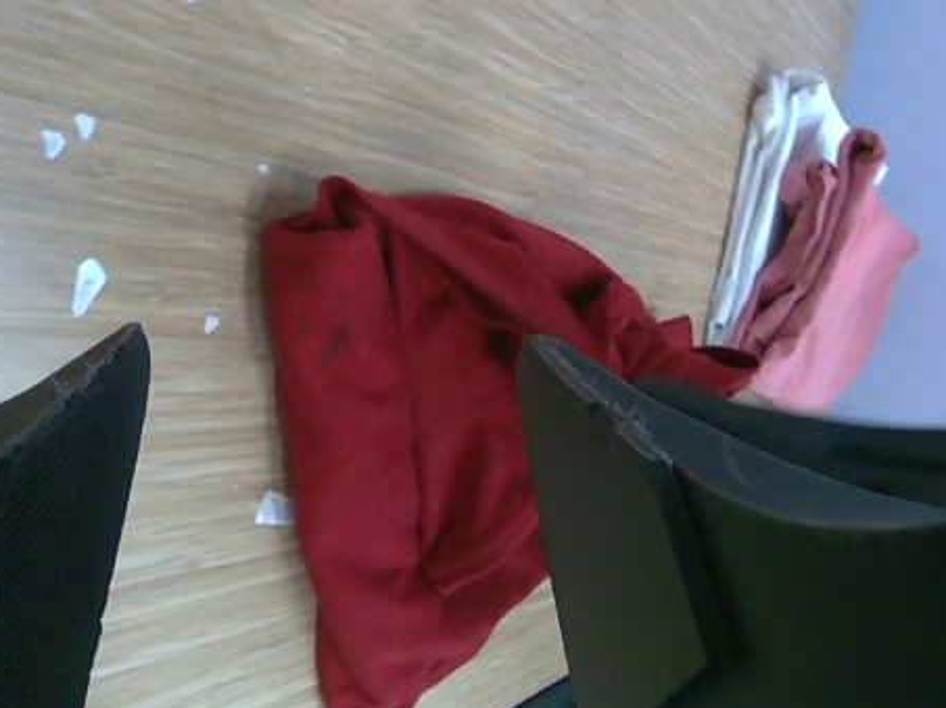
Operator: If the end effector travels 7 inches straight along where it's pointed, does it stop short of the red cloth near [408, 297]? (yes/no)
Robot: No
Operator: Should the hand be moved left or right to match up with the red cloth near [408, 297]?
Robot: Right
